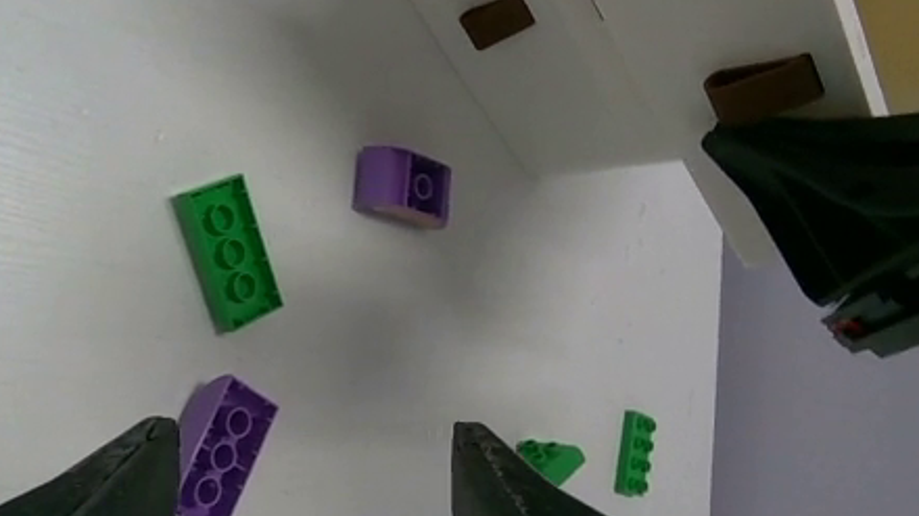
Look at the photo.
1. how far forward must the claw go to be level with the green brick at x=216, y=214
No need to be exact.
0.19 m
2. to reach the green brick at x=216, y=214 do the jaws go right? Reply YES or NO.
NO
